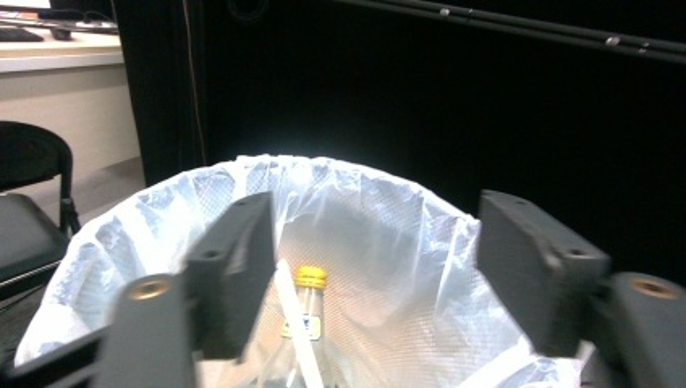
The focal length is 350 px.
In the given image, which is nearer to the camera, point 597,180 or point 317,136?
point 597,180

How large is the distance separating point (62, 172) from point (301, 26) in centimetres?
80.1

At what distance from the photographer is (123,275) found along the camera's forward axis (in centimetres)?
17.5

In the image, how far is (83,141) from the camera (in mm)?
1388

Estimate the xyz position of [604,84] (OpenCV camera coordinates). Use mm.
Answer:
(661, -273, 872)

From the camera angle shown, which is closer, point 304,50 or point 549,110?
point 549,110

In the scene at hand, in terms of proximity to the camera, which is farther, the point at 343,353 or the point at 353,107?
the point at 353,107

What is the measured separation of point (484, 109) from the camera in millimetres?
1011

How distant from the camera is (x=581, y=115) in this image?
3.013ft

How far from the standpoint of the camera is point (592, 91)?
88.7cm

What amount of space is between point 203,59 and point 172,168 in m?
0.469

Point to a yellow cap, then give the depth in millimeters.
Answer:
(311, 277), 297 millimeters

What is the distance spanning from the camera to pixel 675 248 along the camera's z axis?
0.944 m

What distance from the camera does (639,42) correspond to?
80.2 centimetres

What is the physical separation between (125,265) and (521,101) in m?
1.036

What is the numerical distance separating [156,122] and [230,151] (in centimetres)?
30.5

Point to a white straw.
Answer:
(295, 333)

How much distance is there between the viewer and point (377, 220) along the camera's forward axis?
28.2 cm

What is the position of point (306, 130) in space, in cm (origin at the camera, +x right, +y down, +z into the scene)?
(-12.9, -23.5, 130.3)
